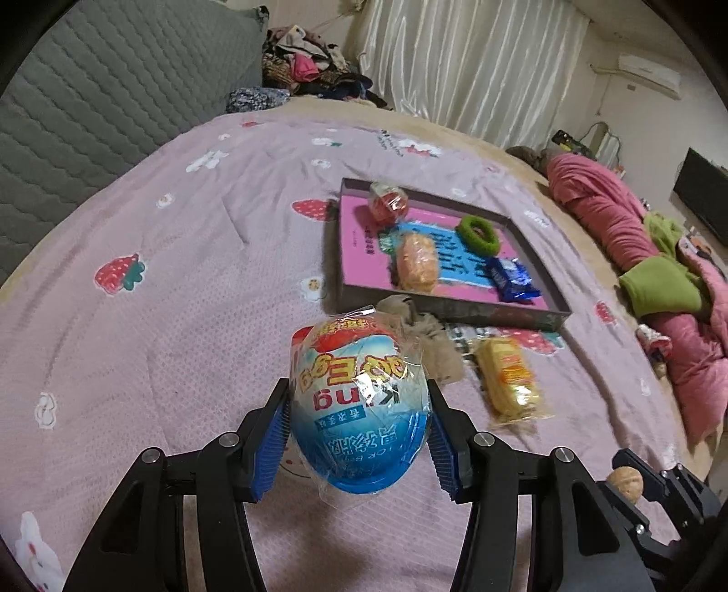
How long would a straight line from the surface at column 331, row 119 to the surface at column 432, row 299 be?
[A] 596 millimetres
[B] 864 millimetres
B
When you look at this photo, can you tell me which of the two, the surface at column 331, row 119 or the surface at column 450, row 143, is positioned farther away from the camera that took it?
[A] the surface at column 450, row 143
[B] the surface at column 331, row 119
A
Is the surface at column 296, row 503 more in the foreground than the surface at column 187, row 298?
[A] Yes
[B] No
A
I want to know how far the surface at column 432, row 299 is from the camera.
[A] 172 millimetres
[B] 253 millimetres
B
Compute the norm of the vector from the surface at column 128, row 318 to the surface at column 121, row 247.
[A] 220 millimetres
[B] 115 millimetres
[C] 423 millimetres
B
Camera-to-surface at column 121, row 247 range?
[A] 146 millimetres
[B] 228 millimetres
B
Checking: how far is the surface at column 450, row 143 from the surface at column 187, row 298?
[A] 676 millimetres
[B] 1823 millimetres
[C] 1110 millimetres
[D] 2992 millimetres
C
